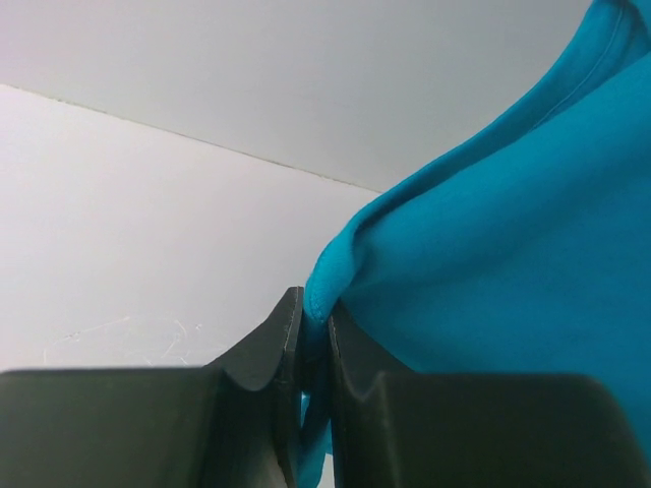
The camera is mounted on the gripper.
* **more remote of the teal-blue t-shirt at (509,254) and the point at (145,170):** point at (145,170)
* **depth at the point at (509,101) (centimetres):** 29
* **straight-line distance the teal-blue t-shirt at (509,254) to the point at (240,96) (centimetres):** 24
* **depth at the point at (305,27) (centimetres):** 25
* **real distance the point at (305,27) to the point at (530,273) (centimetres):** 19
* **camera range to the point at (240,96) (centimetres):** 31
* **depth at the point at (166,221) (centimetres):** 34
